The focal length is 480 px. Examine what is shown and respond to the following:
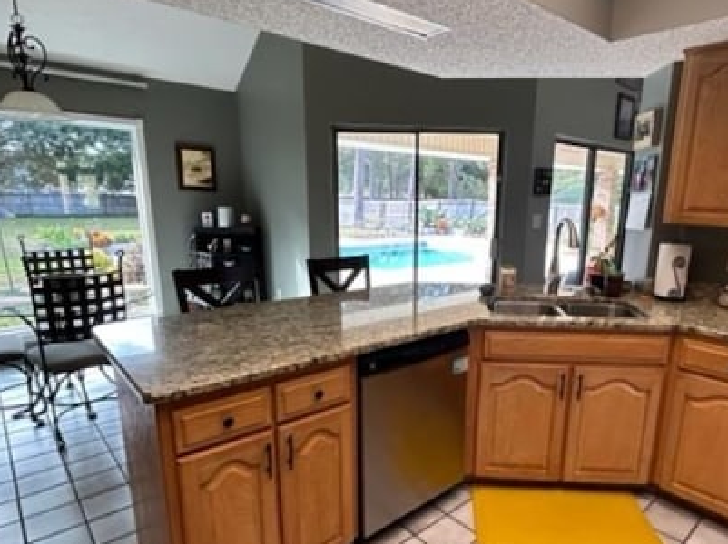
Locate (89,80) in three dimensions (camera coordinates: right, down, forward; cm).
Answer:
(-242, -170, 490)

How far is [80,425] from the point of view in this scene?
129 inches

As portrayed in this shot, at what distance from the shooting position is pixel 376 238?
4985 millimetres

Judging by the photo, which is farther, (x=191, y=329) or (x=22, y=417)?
(x=22, y=417)

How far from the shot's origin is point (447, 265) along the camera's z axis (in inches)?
208

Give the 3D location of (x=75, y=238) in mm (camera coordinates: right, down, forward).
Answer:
(-2663, -282, 5002)

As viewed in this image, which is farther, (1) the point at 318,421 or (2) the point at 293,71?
(2) the point at 293,71

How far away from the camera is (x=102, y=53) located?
468 cm

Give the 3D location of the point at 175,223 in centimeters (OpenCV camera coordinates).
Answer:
(-193, -47, 546)

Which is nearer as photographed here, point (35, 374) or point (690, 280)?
point (690, 280)

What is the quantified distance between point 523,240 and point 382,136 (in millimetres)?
1789

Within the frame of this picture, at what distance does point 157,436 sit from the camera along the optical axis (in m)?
1.41

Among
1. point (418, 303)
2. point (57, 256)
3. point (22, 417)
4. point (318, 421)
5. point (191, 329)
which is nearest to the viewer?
point (318, 421)

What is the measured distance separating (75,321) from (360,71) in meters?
3.05

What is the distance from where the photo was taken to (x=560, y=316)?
2.20 metres

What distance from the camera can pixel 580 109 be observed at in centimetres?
513

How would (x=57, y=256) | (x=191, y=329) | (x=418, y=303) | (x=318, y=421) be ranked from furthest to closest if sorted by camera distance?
(x=57, y=256)
(x=418, y=303)
(x=191, y=329)
(x=318, y=421)

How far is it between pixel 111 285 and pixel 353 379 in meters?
2.13

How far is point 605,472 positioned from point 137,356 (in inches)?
82.1

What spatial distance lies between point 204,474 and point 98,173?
4.40 meters

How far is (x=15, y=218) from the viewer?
4688 mm

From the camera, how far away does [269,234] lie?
549 centimetres

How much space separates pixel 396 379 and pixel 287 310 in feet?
2.27
